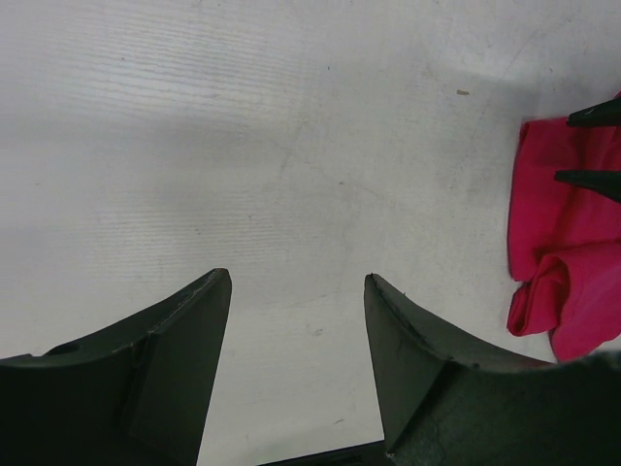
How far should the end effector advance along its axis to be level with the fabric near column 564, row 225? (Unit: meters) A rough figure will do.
0.17 m.
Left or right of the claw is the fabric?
Right.
